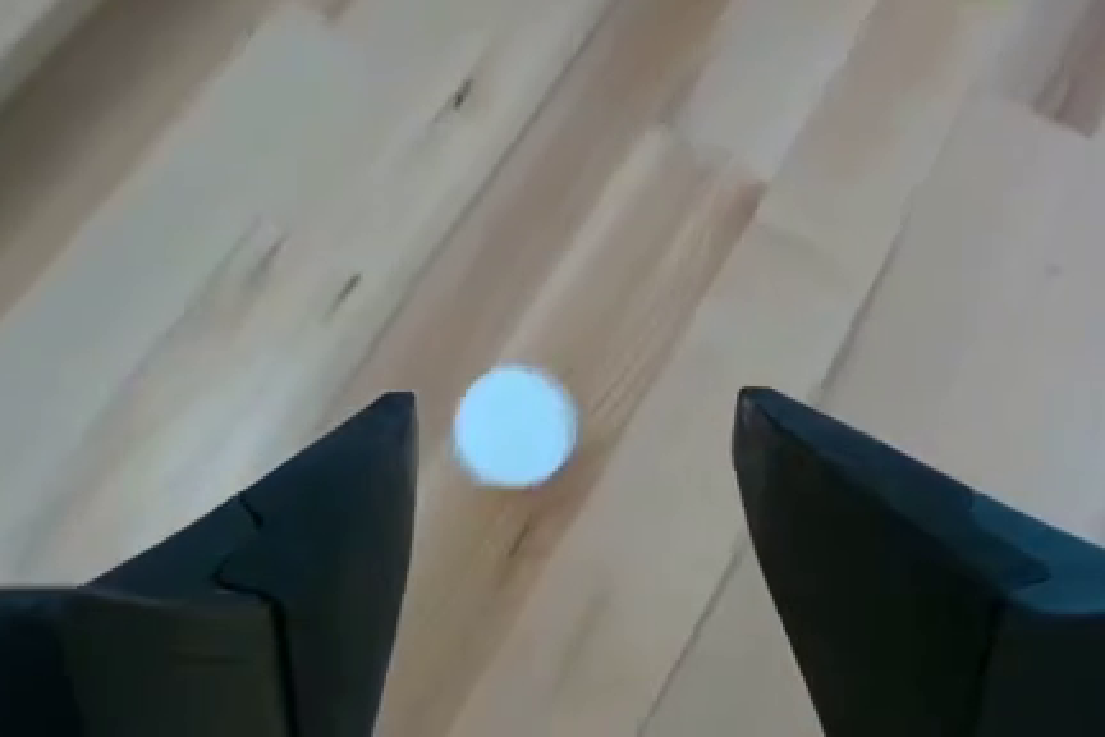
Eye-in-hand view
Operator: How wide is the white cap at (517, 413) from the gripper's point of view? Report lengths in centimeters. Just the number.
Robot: 3
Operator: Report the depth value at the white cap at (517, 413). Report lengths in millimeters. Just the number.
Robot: 182
